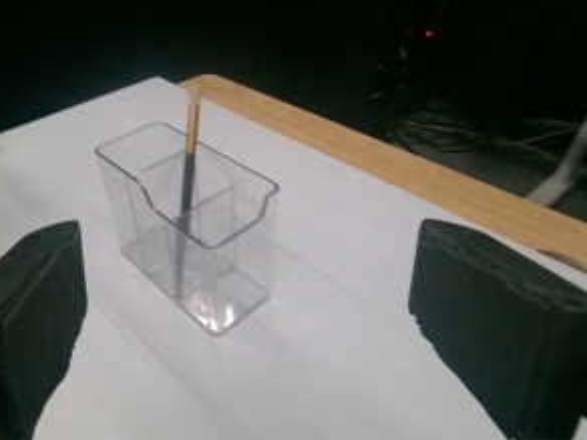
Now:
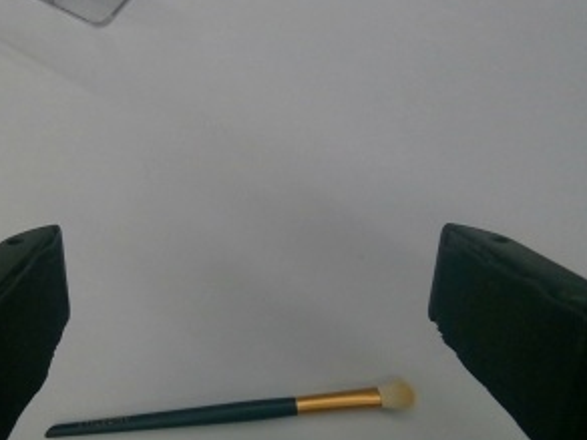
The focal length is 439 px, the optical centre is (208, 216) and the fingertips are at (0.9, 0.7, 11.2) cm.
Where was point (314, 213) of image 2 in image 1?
out of view
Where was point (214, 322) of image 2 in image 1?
out of view
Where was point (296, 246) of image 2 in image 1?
out of view
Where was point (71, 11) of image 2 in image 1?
[195, 316]
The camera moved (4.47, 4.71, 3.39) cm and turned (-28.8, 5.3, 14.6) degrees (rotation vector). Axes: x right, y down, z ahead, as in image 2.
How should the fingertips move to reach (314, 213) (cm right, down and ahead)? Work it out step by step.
In image 1: out of view, so can't triangulate
Depth ≈ 21.4 cm
Right of the camera = (x − centre x) × depth / focal length = (314 − 208) × 21.4 / 439 = 5.2 cm
Down from the camera = (y − centre y) × depth / focal length = (213 − 216) × 21.4 / 439 = -0.1 cm
Offset = (right, down, depth) − fingertips = (5.2, -0.1, 21.4) − (0.9, 0.7, 11.2) = (4.3, -0.8, 10.2) cm
Would the fingertips close on that exact spot? no
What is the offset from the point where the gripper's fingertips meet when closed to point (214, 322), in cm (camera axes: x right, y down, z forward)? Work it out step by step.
In image 1: out of view, so can't triangulate
Depth ≈ 20.2 cm
Right of the camera = (x − centre x) × depth / focal length = (214 − 208) × 20.2 / 439 = 0.3 cm
Down from the camera = (y − centre y) × depth / focal length = (322 − 216) × 20.2 / 439 = 4.9 cm
Offset = (right, down, depth) − fingertips = (0.3, 4.9, 20.2) − (0.9, 0.7, 11.2) = (-0.6, 4.2, 9.0) cm
Would the fingertips close on that exact spot? no
